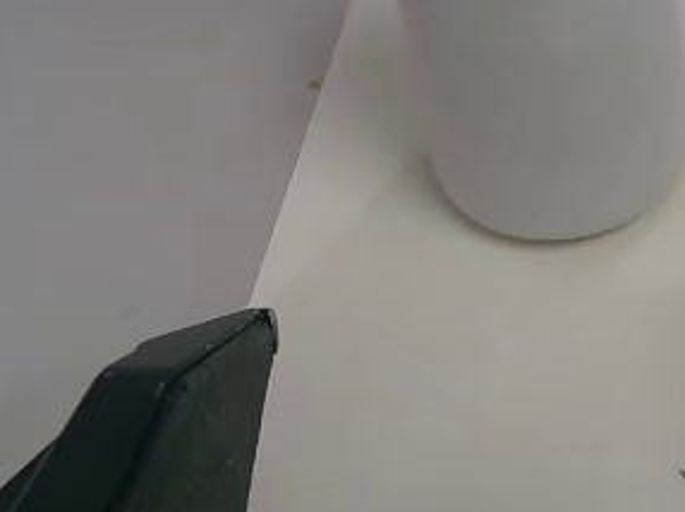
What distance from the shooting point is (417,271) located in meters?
0.297

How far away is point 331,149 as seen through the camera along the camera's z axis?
1.112 ft

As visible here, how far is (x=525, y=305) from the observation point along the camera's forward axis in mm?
277

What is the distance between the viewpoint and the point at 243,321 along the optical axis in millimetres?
97

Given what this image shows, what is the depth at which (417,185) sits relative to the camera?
0.316 metres

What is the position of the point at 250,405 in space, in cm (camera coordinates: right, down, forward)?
(-0.9, 1.5, 9.7)

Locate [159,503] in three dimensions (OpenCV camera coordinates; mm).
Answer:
(-13, 19, 73)

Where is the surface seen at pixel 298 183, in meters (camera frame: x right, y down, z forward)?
(-0.014, -0.025, 0.336)

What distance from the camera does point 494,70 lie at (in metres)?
0.233

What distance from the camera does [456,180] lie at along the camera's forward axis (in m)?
0.278

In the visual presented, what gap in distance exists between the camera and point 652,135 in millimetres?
262

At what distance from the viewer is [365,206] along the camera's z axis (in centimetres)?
31.9
